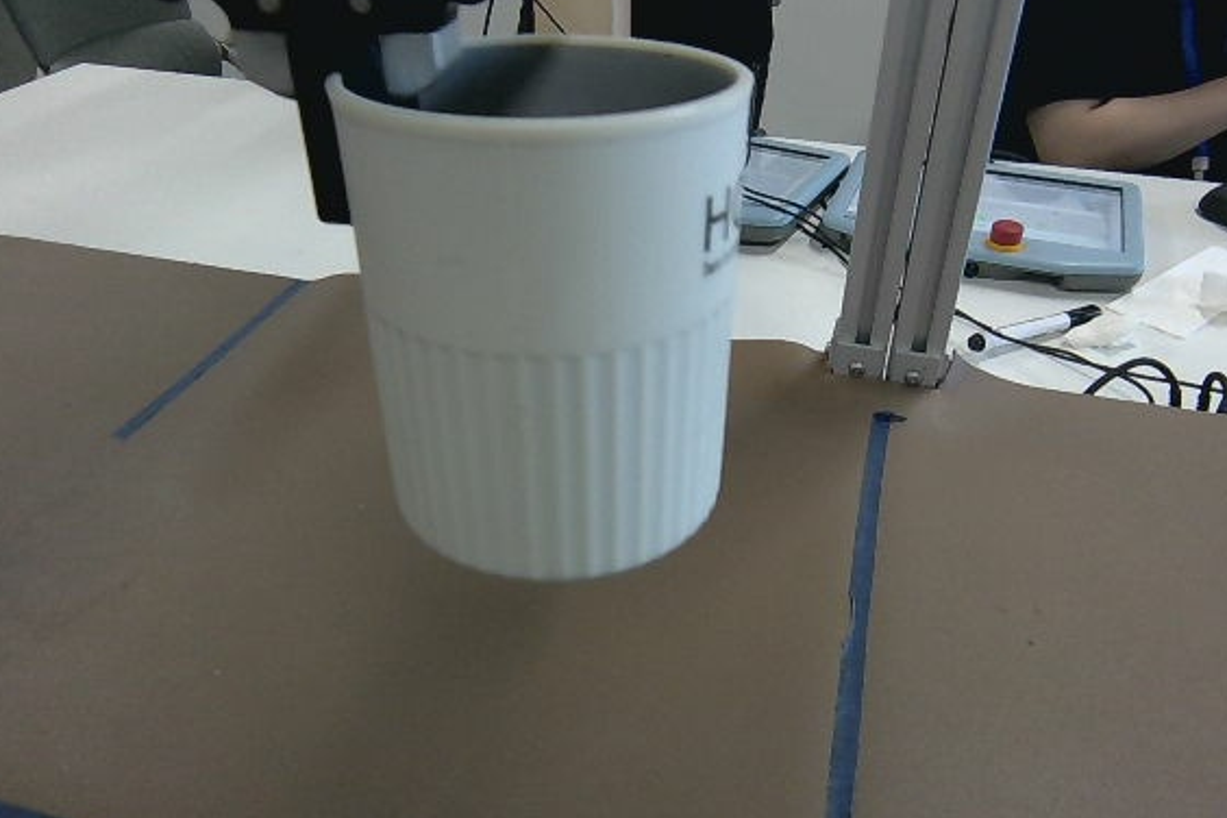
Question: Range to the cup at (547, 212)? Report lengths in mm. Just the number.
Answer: 185

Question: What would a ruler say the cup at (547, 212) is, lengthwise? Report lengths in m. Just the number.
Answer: 0.126

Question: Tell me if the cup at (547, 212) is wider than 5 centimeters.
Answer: Yep

